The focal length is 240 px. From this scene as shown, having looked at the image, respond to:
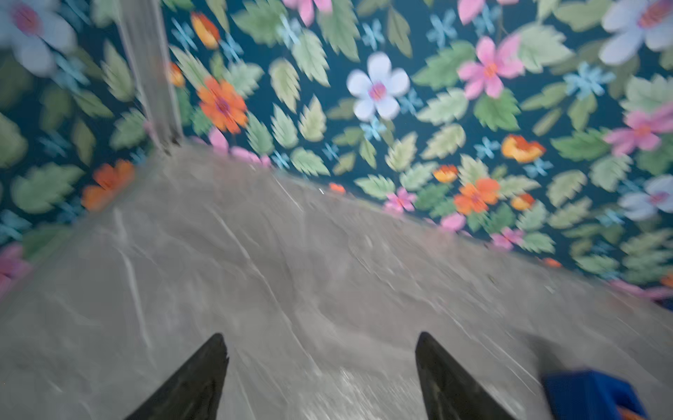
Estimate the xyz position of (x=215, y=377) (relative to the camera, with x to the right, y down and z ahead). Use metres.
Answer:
(-0.040, 0.055, 0.082)

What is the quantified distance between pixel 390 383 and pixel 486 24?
1.421 feet

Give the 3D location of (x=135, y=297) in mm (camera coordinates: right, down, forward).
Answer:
(-227, 96, 275)

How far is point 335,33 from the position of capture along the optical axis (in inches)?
12.92

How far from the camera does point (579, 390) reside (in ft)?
0.974

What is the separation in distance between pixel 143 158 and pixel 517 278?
0.719m

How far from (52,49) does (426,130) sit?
486 mm

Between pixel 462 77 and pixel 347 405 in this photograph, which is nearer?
pixel 347 405

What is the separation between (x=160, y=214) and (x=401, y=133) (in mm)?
399

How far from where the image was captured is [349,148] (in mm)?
431

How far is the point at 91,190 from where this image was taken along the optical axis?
341 millimetres

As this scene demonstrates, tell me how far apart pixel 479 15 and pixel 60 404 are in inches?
23.02

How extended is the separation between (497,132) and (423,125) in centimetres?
11.3

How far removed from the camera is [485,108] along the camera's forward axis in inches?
13.91

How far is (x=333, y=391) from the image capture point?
26.2cm

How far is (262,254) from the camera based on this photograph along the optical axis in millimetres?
348

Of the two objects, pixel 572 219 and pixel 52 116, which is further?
pixel 572 219

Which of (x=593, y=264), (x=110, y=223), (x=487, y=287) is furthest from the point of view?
(x=593, y=264)

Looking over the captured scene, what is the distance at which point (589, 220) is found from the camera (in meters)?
0.433

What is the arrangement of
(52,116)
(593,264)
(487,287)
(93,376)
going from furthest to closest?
(593,264) → (487,287) → (52,116) → (93,376)

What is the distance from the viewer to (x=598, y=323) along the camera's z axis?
432 mm

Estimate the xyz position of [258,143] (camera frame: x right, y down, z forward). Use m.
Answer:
(-0.138, -0.122, 0.461)

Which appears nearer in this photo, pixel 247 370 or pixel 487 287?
pixel 247 370
